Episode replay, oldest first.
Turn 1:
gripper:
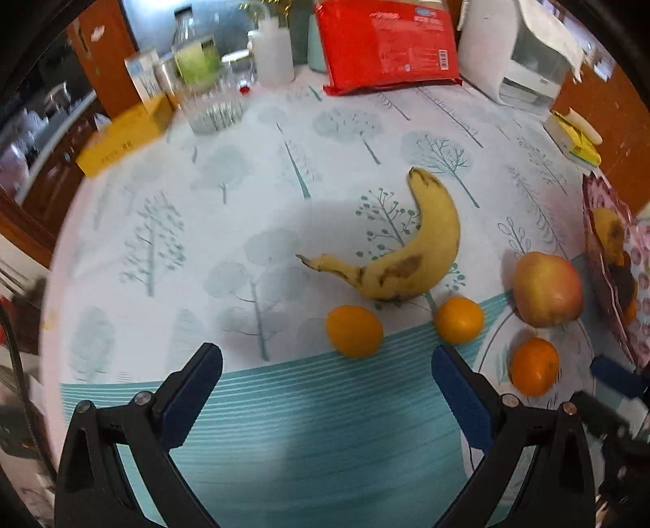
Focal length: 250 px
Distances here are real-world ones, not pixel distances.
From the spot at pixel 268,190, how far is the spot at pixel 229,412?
about 19.3cm
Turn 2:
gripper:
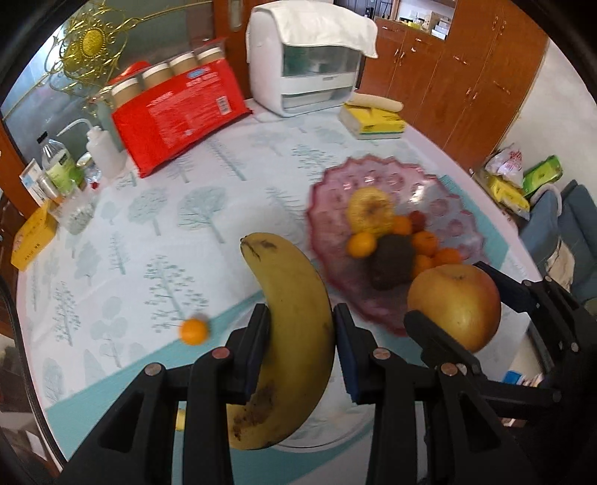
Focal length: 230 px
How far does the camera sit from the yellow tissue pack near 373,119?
about 42.5cm
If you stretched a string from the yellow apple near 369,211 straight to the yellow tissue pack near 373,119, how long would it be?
about 29.2cm
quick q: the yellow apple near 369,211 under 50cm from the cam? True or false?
true
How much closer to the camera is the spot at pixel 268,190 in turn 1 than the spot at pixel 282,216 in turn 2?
12.0cm
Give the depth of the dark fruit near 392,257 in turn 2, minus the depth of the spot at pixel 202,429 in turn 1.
11.7cm
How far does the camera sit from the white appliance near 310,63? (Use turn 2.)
about 38.1cm
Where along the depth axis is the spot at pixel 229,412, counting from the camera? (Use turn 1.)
about 14.8cm
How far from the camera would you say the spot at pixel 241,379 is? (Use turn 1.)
about 15.8cm
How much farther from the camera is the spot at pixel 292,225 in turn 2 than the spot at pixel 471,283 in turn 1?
15.6cm
